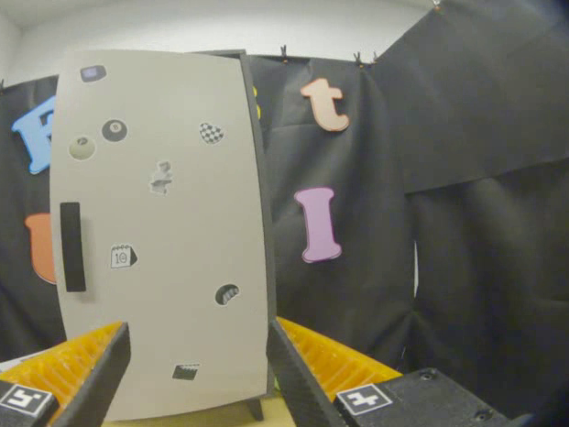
> Which one is deeper in the image, the closed shoe cabinet door at (x=166, y=233) or pixel (x=386, y=270)?
Pixel (x=386, y=270)
> What distance separates pixel (x=221, y=246) from the camera (centimeters)?
50.2 centimeters
> Estimate depth: pixel (x=267, y=159). Answer in centimeters.
113.6 centimeters
